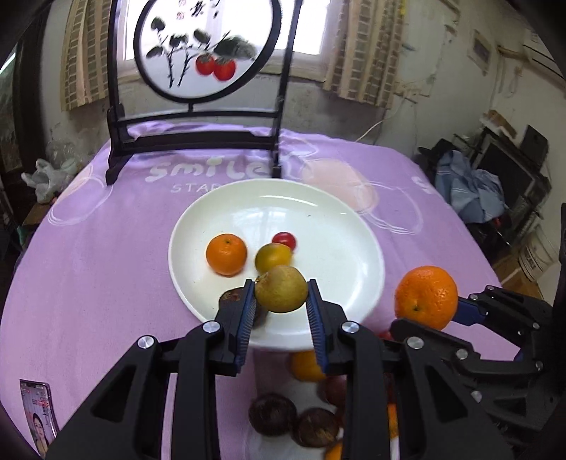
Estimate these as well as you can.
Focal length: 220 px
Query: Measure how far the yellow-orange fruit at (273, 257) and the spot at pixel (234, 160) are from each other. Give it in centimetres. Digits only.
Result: 27.0
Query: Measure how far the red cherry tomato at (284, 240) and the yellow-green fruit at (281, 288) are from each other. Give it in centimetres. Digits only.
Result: 15.4
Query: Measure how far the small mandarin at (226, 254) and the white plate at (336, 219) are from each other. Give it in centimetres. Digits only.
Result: 17.9
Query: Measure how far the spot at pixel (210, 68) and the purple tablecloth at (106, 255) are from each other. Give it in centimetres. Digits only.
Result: 33.8
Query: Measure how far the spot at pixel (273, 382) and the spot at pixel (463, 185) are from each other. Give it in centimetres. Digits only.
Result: 115.0
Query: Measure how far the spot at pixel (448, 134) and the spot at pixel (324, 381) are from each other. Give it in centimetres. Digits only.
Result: 157.3
